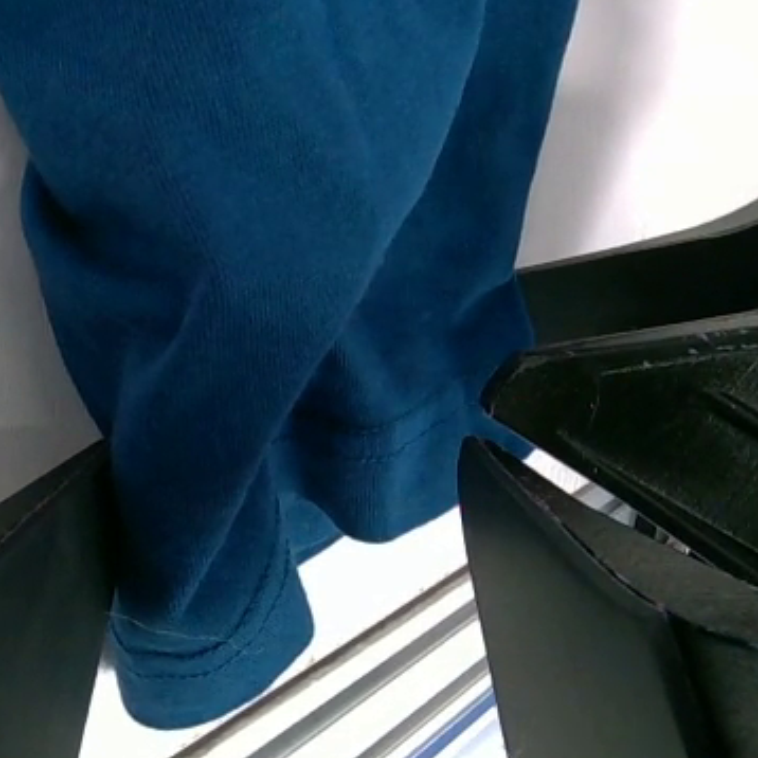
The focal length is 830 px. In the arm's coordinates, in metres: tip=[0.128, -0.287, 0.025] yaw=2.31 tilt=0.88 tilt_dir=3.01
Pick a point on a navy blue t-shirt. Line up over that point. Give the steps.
Navy blue t-shirt: at (272, 58)
Where the gripper would land: (262, 462)
Gap right in the picture ~ -0.013 m
Gap up in the picture ~ 0.069 m
Picture right, in the arm's axes = (cos(yaw), sin(yaw)) = (cos(2.31), sin(2.31)) = (-0.674, 0.739)
Picture up, in the arm's axes = (-sin(yaw), cos(yaw)) = (-0.739, -0.674)
Move = gap right * picture right + gap up * picture up = -0.013 * (-0.674, 0.739) + 0.069 * (-0.739, -0.674) = (-0.042, -0.056) m
Goal = tip + move = (0.128, -0.287) + (-0.042, -0.056) = (0.086, -0.343) m
Length of the move = sqrt((-0.042)**2 + (-0.056)**2) = 0.070 m
Lined up before the move (within 0.02 m)? 0.070 >= 0.02, so no
